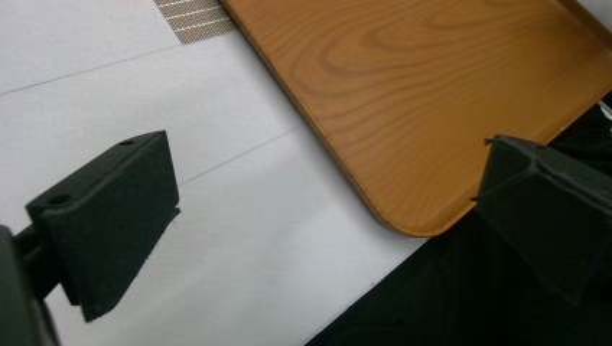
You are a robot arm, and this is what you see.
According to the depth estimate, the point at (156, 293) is 5.9 in from the camera.
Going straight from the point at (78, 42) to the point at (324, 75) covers 6.3 in.
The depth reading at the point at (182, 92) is 7.8 in.
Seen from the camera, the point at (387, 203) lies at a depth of 7.9 in.
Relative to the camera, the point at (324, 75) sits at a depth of 9.0 in.
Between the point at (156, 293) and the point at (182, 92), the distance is 4.7 in.
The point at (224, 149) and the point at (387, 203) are 4.2 in apart.
